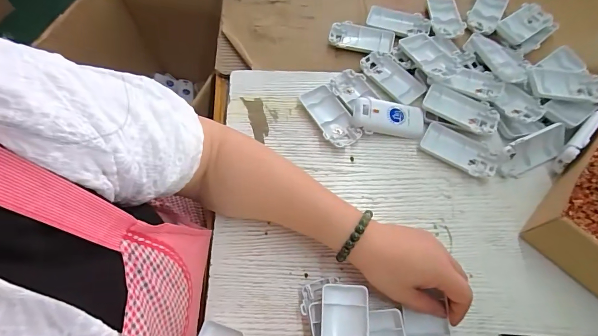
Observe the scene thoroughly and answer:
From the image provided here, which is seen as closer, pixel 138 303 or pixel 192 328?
pixel 138 303

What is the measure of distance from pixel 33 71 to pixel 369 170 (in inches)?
13.56

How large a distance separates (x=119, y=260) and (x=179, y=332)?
10.0cm

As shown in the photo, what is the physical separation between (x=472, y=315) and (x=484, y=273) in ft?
0.162

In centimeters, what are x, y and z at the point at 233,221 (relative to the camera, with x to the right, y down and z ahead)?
(-7.8, 6.3, 40.2)

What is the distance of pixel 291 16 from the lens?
1.793 ft

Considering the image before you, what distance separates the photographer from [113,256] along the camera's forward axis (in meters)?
0.229

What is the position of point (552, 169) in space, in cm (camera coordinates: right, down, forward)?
(31.9, 0.2, 42.7)

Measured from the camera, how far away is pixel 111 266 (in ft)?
0.741

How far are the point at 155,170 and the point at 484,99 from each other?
402 mm

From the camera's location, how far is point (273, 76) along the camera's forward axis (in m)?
0.487

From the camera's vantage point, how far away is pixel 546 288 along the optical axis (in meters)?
0.375

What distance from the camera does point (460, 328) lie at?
1.165ft

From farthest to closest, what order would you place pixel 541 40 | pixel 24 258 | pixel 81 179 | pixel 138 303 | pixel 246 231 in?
pixel 541 40
pixel 246 231
pixel 138 303
pixel 81 179
pixel 24 258

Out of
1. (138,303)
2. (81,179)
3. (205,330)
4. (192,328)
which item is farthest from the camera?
(205,330)

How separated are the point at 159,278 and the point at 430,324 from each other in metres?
0.268

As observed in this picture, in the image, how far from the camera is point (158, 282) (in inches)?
10.35

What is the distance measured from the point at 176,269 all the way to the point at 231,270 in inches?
3.86

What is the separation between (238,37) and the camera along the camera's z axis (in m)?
0.526

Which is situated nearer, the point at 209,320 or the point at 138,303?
the point at 138,303

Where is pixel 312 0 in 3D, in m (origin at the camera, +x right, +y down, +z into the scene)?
(0.022, -0.272, 0.552)

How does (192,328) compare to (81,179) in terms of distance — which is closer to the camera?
(81,179)

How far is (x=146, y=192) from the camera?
278mm
